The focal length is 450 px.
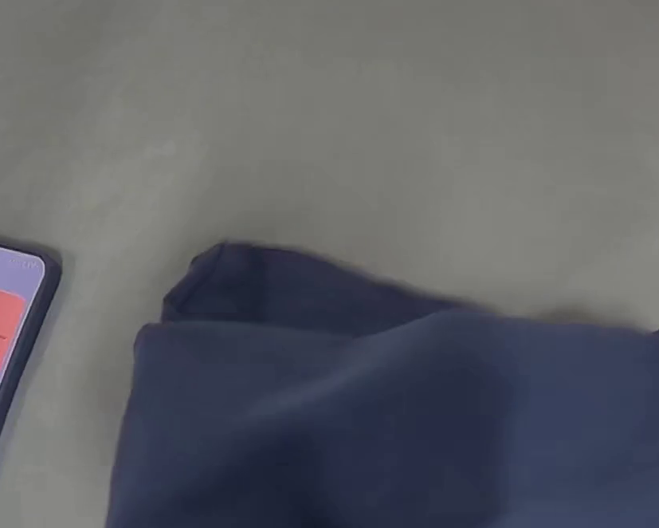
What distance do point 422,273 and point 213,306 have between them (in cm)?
9.2

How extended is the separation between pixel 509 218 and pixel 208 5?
22.8 centimetres

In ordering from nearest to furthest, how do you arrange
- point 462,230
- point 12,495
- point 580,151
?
1. point 12,495
2. point 462,230
3. point 580,151

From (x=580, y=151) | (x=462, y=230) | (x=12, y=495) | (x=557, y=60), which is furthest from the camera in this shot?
(x=557, y=60)

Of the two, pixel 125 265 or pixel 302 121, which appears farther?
pixel 302 121

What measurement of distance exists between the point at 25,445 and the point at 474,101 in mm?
291

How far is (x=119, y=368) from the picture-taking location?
0.571 feet

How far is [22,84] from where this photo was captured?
244 millimetres

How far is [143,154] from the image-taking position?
0.719 feet

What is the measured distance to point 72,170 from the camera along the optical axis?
21.4 centimetres

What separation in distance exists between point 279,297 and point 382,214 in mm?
64

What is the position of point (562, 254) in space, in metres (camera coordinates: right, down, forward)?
(0.118, -0.010, 0.215)

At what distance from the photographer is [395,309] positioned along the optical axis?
0.618ft

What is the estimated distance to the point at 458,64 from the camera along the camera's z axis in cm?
26.2

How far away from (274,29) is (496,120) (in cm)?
14.0

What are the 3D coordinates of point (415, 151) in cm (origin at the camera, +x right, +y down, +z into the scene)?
(4.5, -5.8, 23.0)

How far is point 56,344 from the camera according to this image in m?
0.176

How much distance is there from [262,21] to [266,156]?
112mm

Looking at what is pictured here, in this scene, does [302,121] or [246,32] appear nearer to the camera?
[302,121]

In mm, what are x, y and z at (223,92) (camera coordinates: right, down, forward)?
(-54, -97, 239)

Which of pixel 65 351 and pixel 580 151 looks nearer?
pixel 65 351

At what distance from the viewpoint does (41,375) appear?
0.554 feet

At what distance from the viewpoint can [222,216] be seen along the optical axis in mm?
207
